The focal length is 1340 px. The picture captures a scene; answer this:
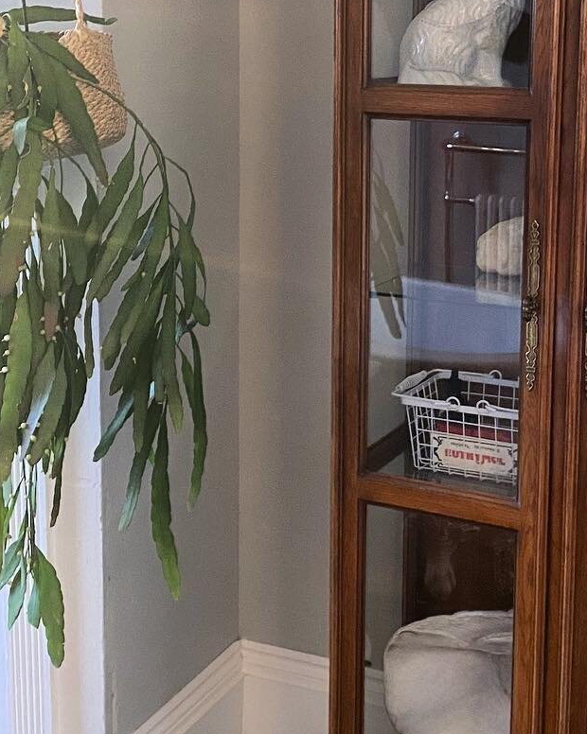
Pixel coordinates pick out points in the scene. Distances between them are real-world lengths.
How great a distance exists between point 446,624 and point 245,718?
68 centimetres

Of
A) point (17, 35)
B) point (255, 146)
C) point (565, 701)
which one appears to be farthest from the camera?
point (255, 146)

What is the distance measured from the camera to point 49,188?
162cm

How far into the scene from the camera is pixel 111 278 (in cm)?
169

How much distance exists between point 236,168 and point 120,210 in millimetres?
562

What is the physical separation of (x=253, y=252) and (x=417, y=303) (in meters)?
0.50

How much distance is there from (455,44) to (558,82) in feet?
0.58

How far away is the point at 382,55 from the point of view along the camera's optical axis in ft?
5.91

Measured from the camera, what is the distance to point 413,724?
2.04m

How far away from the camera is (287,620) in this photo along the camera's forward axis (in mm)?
2460

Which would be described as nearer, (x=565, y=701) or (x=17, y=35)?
(x=17, y=35)

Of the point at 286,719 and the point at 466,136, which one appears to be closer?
the point at 466,136

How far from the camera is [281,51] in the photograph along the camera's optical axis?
7.30 ft

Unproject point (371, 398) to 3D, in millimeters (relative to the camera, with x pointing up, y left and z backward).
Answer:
(-44, -112, -1922)

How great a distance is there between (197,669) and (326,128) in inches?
37.7

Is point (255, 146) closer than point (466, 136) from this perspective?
No

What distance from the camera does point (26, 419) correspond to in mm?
1677

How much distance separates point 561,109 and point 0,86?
691 mm

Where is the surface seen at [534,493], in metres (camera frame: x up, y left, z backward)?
(-0.17, -0.32, -1.81)

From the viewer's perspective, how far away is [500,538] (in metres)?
1.87

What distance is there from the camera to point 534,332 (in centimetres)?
175

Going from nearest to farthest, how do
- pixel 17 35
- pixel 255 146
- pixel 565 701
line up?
pixel 17 35
pixel 565 701
pixel 255 146

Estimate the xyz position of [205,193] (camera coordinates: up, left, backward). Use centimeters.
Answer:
(29, 14, -220)
